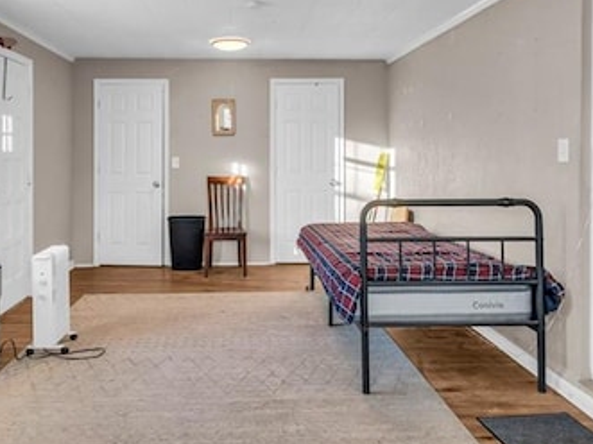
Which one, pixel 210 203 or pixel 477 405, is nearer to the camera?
pixel 477 405

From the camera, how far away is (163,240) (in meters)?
5.47

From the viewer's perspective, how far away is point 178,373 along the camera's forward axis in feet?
9.44

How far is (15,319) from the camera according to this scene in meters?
3.65

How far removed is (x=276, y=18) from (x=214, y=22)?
0.51m

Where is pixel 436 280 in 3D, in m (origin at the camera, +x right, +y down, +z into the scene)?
(0.71, 0.28, 2.75)

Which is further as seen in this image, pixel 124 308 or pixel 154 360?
pixel 124 308

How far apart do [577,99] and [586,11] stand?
1.44ft

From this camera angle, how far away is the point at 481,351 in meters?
3.46

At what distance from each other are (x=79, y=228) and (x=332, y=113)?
313cm

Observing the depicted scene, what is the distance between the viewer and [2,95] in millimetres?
3611

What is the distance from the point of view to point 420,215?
4.96 metres

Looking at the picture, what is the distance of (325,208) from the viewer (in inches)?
225

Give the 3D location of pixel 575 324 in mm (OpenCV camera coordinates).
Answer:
(1406, 502, 2829)

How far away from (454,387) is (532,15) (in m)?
2.18

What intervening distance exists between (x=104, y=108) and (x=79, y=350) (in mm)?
3035

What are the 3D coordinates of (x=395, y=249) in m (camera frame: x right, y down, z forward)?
(0.60, 0.16, 3.28)

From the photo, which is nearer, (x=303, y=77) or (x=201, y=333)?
(x=201, y=333)

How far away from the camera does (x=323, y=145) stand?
5.66 meters

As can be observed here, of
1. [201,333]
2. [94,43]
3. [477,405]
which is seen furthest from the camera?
[94,43]

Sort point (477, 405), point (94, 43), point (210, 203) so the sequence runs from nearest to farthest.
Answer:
point (477, 405) < point (94, 43) < point (210, 203)

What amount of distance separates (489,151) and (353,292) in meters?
1.58

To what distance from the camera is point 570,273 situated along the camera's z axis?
285cm
